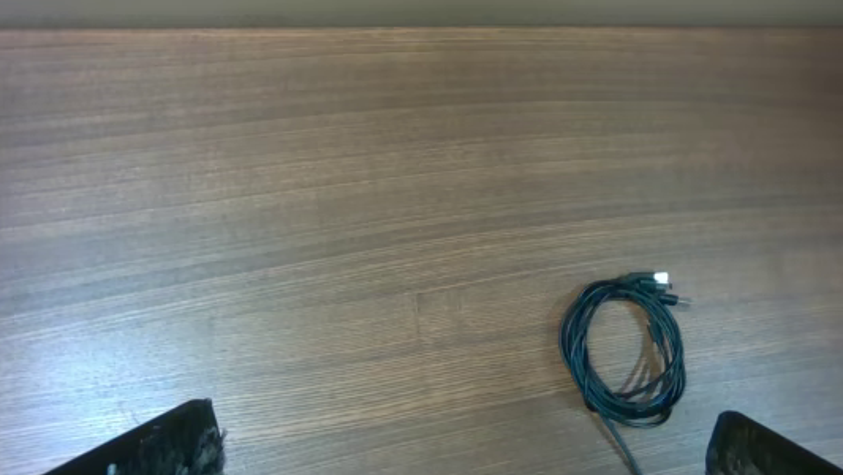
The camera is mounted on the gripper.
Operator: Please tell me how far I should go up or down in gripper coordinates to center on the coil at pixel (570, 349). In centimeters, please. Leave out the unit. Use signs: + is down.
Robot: 19.9
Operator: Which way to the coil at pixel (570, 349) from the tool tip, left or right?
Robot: right
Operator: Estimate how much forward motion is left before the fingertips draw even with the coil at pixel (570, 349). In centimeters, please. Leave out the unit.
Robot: 28.9
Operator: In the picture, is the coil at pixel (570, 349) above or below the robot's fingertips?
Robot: above
